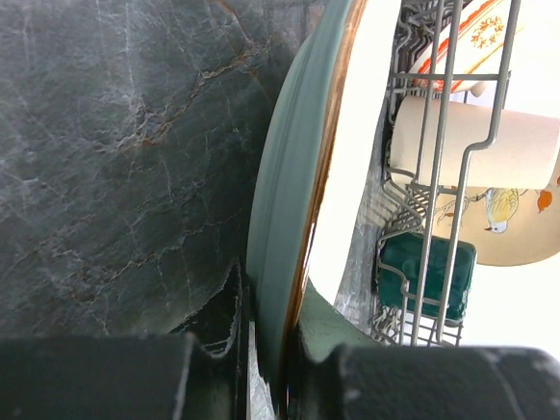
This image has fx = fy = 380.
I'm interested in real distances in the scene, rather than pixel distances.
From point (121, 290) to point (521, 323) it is 884 mm.
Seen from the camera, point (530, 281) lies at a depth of 743 mm.
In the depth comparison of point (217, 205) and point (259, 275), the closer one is point (259, 275).
